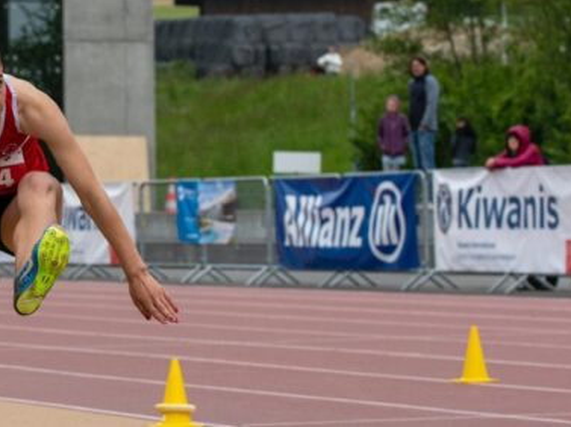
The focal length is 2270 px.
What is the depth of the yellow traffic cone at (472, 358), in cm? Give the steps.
Endpoints: (476, 325), (461, 383)
Real span ≈ 38.1 cm
Span in the image = √((476 − 461)² + (383 − 325)²) = 60 px
Depth = focal length × real span / span in the image = 2270 × 38.1 / 60 = 1441.5 cm
